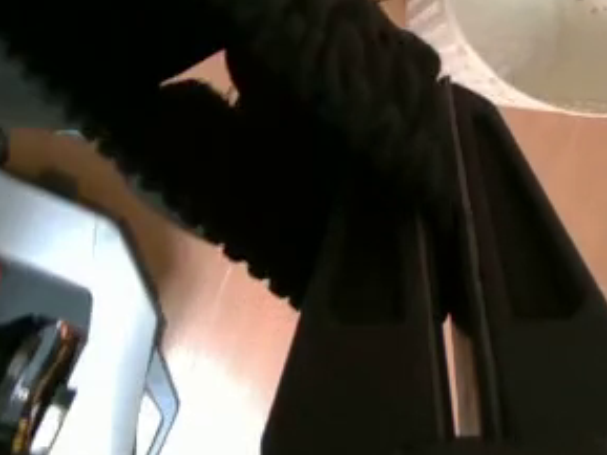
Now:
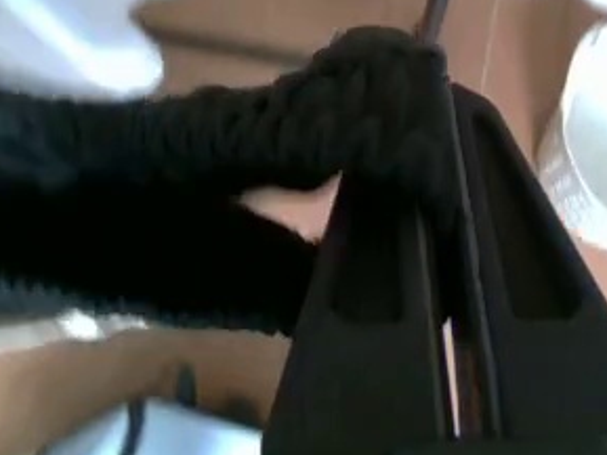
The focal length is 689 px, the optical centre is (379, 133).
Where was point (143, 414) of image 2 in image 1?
out of view
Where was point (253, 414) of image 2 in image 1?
[72, 189]
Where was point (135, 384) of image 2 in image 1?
out of view
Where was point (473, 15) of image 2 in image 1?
out of view
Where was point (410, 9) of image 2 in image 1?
out of view
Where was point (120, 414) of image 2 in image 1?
out of view
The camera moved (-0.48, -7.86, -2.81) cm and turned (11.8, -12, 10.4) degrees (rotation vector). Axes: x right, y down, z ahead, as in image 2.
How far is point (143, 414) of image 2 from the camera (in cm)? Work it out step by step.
In image 1: out of view, so can't triangulate
Depth ≈ 92.7 cm
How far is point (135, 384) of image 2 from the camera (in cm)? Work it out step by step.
In image 1: out of view, so can't triangulate
Depth ≈ 116.9 cm
